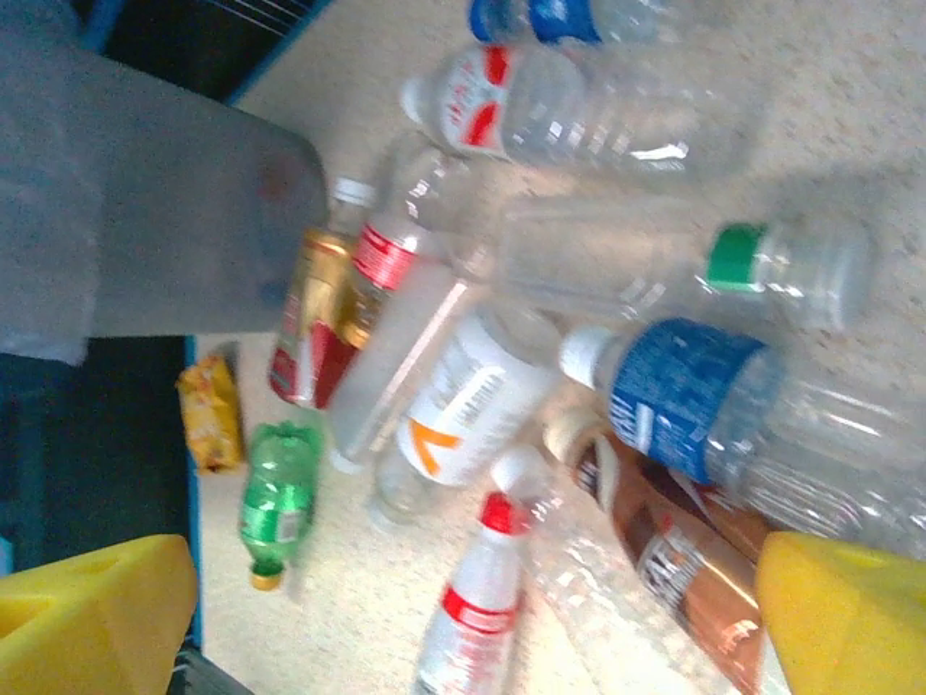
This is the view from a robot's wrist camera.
Is the gap between the fingertips and the blue label at (676,375) smaller than 10 centimetres? True or false?
false
